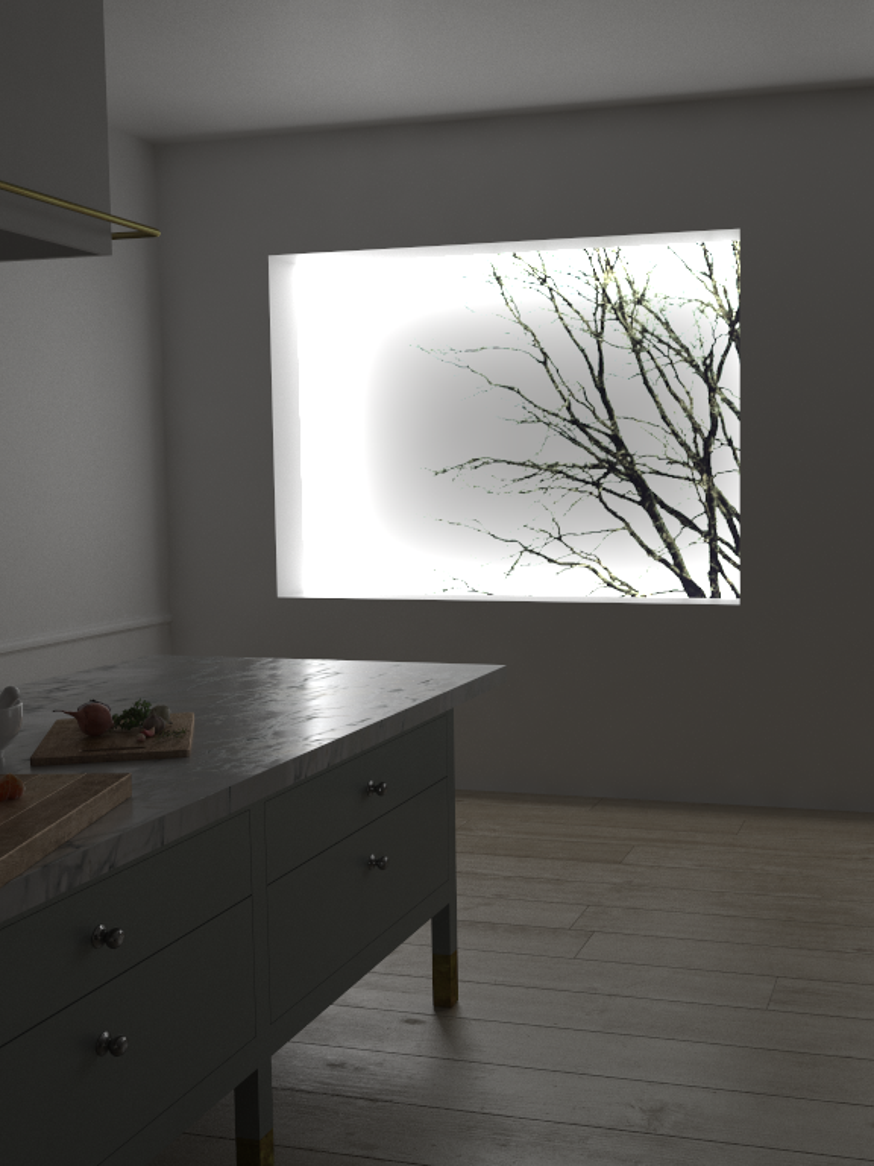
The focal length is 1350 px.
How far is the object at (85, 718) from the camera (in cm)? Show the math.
Opposite edges: (54, 712), (110, 712)
Actual size ≈ 8.6 cm
Size in the image = 110 − 54 = 56 px
Depth = focal length × actual size / size in the image = 1350 × 8.6 / 56 = 207.3 cm
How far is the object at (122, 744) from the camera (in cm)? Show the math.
Opposite edges: (37, 746), (194, 735)
Actual size ≈ 24.5 cm
Size in the image = √((194 − 37)² + (746 − 735)²) = 157 px
Depth = focal length × actual size / size in the image = 1350 × 24.5 / 157 = 210.7 cm
